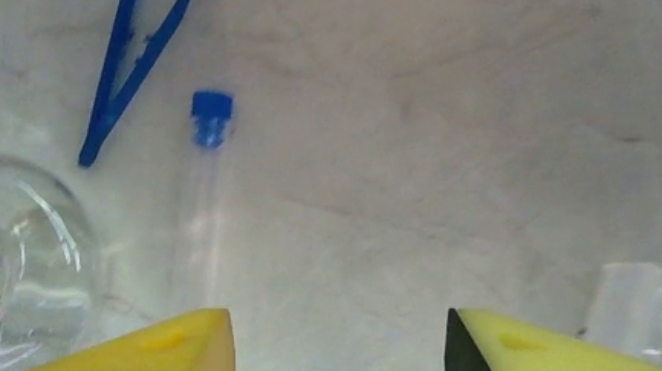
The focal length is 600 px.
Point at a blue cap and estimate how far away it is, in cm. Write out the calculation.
Location: (211, 110)
Edges: (212, 90), (212, 148)
Size in the image = 148 − 90 = 58 px
Real size ≈ 2.2 cm
Distance from the camera = focal length × real size ÷ size in the image = 600 × 2.2 ÷ 58 = 22.8 cm
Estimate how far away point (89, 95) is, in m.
0.241
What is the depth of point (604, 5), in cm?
24.6
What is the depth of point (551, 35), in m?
0.243
